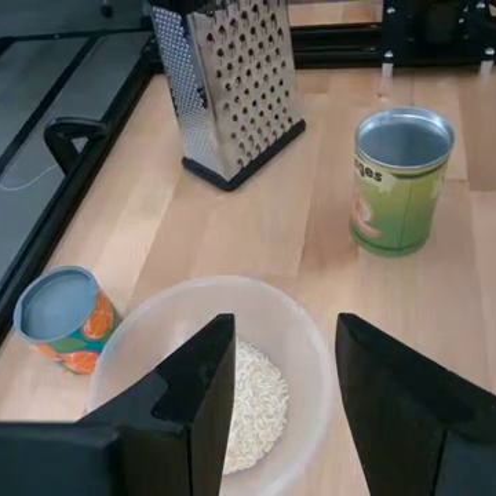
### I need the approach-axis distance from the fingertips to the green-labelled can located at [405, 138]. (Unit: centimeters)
about 23.8 centimeters

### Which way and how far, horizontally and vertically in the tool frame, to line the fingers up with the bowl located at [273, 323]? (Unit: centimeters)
right: 1.1 centimeters, down: 10.2 centimeters

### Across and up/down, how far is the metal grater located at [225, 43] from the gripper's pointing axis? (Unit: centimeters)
left: 2.6 centimeters, up: 9.2 centimeters

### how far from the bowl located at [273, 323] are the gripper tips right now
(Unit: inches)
about 8.4 inches

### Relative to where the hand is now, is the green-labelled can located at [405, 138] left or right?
right

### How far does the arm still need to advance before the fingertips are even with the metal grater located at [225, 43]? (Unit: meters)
about 0.302 meters

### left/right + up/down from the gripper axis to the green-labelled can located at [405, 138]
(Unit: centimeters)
right: 10.8 centimeters, up: 2.3 centimeters

